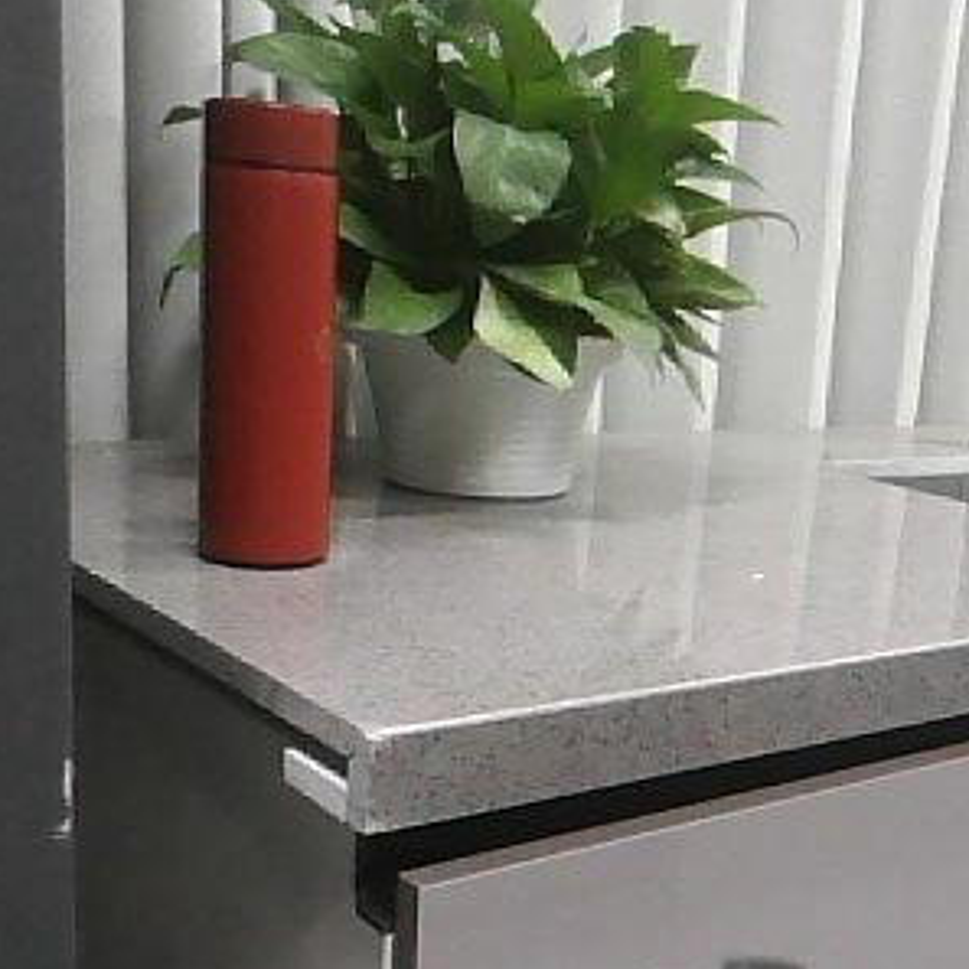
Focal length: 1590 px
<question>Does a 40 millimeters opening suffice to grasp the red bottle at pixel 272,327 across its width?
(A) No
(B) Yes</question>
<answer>A</answer>
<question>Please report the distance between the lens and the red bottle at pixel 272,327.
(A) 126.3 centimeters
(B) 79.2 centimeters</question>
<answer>B</answer>
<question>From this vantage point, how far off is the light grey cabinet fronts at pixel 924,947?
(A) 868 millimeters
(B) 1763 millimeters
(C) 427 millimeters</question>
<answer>A</answer>
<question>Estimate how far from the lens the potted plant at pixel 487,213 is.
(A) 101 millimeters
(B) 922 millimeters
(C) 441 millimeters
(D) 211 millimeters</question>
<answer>B</answer>
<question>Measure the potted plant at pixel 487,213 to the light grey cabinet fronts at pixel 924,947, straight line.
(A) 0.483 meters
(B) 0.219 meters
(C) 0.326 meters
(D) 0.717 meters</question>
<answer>A</answer>
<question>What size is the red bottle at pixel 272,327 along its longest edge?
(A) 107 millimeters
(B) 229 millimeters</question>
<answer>B</answer>
